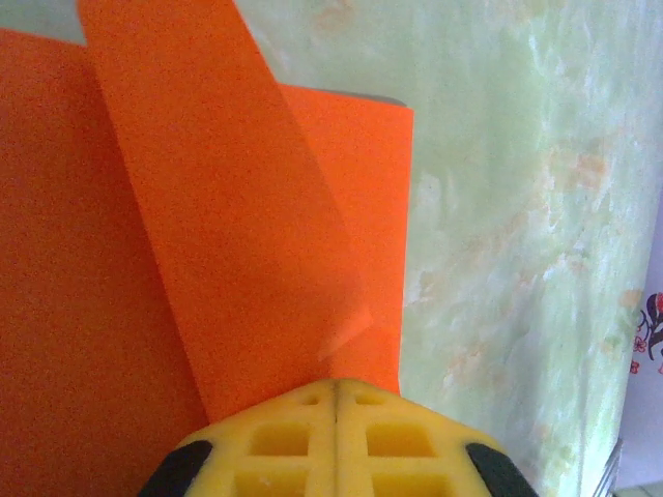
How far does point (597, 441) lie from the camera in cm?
39.8

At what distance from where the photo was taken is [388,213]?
10.1 cm

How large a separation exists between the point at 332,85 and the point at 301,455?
0.072 m

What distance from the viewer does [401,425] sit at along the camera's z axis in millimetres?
71

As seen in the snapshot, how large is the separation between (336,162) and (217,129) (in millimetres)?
28

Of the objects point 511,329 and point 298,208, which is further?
point 511,329

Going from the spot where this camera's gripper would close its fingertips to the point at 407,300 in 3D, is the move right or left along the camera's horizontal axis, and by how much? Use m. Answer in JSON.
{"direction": "right", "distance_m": 0.021}

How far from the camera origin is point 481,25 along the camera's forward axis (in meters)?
0.124

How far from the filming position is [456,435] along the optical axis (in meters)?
0.066

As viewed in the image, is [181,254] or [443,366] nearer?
[181,254]

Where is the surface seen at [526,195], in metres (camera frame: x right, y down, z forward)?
(0.082, -0.022, 0.171)

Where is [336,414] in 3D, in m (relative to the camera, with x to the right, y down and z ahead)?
(0.001, 0.030, 0.073)

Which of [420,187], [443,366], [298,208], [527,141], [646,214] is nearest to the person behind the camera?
[298,208]

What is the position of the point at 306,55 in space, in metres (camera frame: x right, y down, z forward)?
(-0.005, -0.037, 0.078)

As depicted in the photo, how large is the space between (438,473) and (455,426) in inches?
0.52

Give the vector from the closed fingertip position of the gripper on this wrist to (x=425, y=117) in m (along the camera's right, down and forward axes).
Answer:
(0.024, -0.065, 0.014)

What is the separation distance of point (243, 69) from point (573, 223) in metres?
0.223

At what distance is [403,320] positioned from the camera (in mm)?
116

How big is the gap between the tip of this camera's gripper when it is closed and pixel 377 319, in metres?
0.018

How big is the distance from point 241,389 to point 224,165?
0.135 ft

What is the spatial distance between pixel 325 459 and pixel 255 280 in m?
0.032

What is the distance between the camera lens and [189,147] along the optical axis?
0.204 ft

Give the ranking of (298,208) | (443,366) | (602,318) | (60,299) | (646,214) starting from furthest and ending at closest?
1. (646,214)
2. (602,318)
3. (443,366)
4. (298,208)
5. (60,299)

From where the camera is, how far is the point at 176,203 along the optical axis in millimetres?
63

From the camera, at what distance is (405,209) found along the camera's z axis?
105 mm

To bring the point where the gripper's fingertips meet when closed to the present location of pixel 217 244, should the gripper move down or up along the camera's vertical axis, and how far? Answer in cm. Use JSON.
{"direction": "up", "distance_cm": 3.0}
